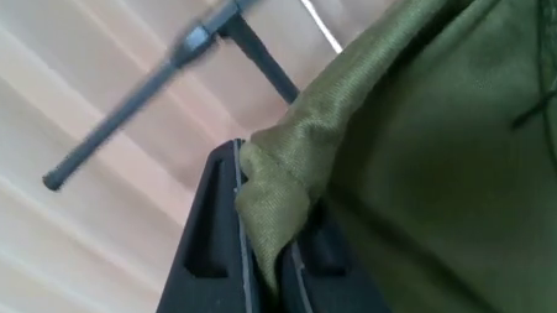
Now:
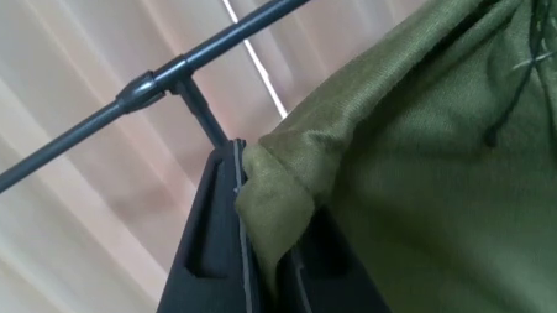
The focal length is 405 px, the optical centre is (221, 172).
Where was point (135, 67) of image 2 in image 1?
[177, 28]
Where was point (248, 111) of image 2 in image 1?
[301, 55]
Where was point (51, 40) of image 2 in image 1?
[90, 15]
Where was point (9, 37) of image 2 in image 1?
[50, 21]
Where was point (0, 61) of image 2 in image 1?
[46, 46]
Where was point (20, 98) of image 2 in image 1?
[71, 81]
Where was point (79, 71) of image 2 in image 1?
[122, 43]
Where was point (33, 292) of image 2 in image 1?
[114, 270]
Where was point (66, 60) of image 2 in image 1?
[107, 33]
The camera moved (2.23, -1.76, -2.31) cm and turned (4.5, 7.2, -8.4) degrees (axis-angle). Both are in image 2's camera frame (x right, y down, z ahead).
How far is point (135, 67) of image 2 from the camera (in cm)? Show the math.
In image 1: (177, 28)
Lens distortion: small
With the camera's turn undone = (177, 28) rotated by (-4.5, -7.2, 8.4) degrees = (146, 52)
Parallax in y = 52 - 67 = -15 px
Pixels from centre = 52 - 172 = -120 px
Depth = (focal length · move down - pixels from centre · move ahead) / parallax = (405 · (-1.76) - (-120) · (-2.31)) / (-15) = (-712.8 - 277.2) / (-15) = -990 / (-15) = 66.0 cm
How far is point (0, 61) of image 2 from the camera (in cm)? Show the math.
In image 1: (46, 46)
Lens distortion: small
With the camera's turn undone = (46, 46) rotated by (-4.5, -7.2, 8.4) degrees = (7, 45)
Parallax in y = 45 - 61 = -16 px
Pixels from centre = 45 - 172 = -127 px
Depth = (focal length · move down - pixels from centre · move ahead) / parallax = (405 · (-1.76) - (-127) · (-2.31)) / (-16) = (-712.8 - 293.37) / (-16) = -1006.17 / (-16) = 62.9 cm
